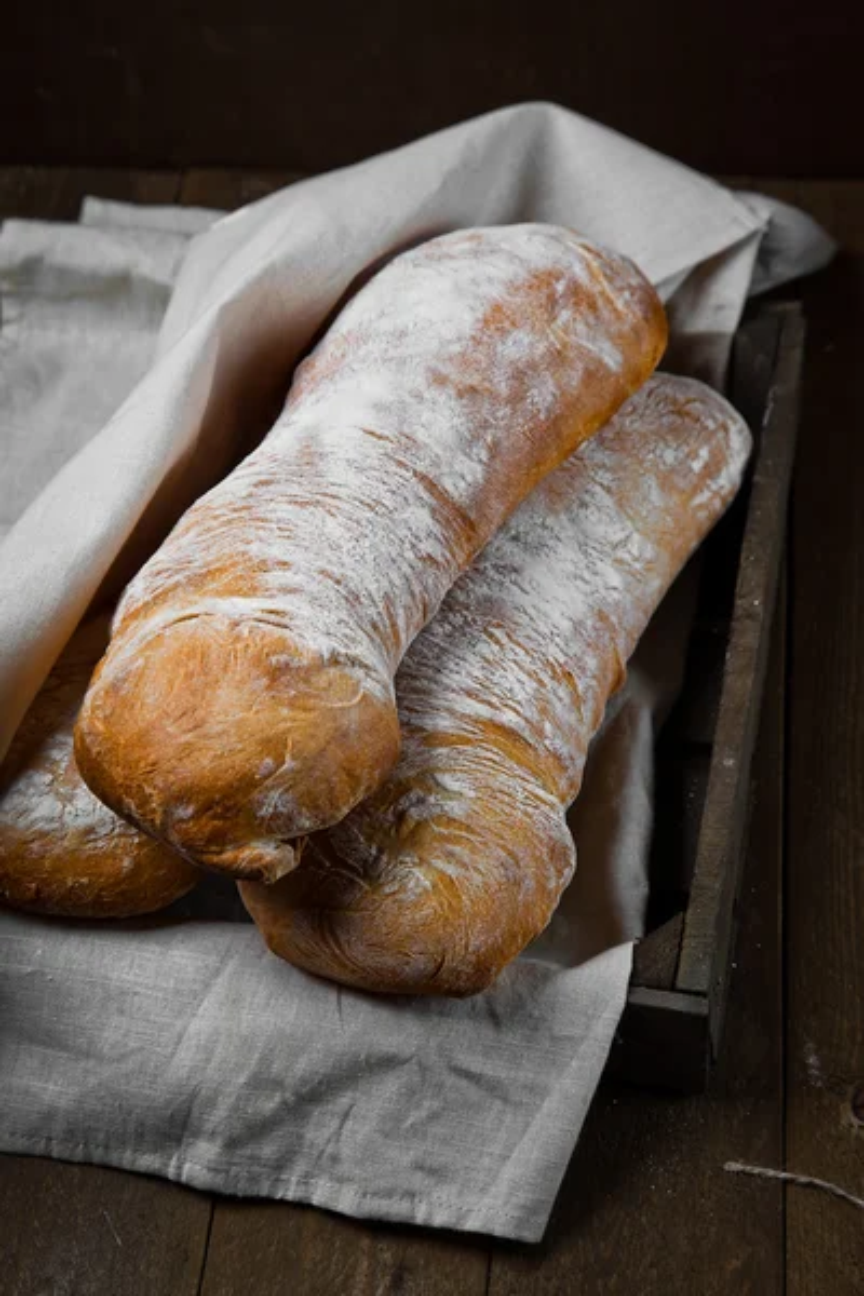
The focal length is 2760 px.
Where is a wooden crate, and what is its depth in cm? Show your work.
Location: (718, 737)
Endpoints: (659, 1081), (783, 303)
Apparent span = √((783 - 659)² + (1081 - 303)²) = 788 px
True span ≈ 31.4 cm
Distance = focal length · true span / apparent span = 2760 · 31.4 / 788 = 110.0 cm
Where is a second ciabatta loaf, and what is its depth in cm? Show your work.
Location: (355, 536)
Endpoints: (141, 821), (575, 238)
Apparent span = √((575 - 141)² + (821 - 238)²) = 727 px
True span ≈ 26.2 cm
Distance = focal length · true span / apparent span = 2760 · 26.2 / 727 = 99.5 cm
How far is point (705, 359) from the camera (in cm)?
127.0
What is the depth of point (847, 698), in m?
1.226
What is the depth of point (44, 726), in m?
1.052
